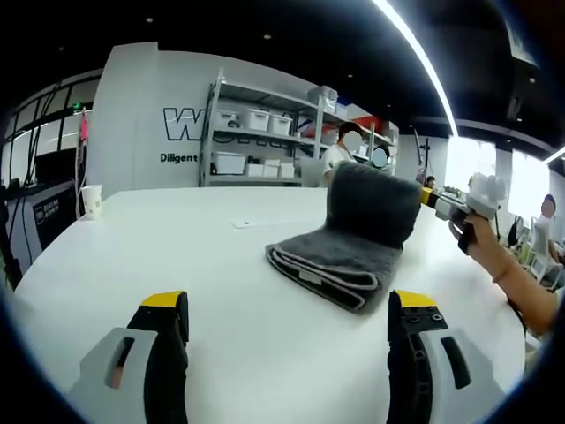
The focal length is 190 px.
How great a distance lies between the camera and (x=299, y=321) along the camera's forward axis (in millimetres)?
158

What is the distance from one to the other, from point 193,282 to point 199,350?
0.099 m

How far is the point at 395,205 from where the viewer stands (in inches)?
11.18

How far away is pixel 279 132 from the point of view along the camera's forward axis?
7.328 ft

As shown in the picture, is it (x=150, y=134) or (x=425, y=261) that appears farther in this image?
(x=150, y=134)

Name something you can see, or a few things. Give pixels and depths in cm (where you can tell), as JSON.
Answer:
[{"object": "small white label", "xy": [247, 223], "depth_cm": 42.2}, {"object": "dark grey folded towel", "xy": [340, 258], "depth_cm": 24.3}, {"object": "white table", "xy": [177, 256], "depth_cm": 24.0}, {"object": "paper cup", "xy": [91, 200]}]

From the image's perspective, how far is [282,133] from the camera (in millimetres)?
2262

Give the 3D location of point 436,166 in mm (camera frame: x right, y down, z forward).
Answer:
(4675, -1404, 4288)

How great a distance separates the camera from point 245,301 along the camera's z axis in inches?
7.02

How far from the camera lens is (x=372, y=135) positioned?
3.367m

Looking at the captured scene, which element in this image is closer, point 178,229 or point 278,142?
point 178,229

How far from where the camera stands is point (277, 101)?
233.9 centimetres

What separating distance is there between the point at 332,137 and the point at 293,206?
2.693 metres

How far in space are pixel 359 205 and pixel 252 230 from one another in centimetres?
21.7

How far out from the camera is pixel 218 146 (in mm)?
2425

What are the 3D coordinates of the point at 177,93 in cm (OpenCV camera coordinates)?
(-147.2, -161.4, 185.2)

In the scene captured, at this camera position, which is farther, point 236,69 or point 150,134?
point 236,69

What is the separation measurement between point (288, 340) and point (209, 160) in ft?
6.564
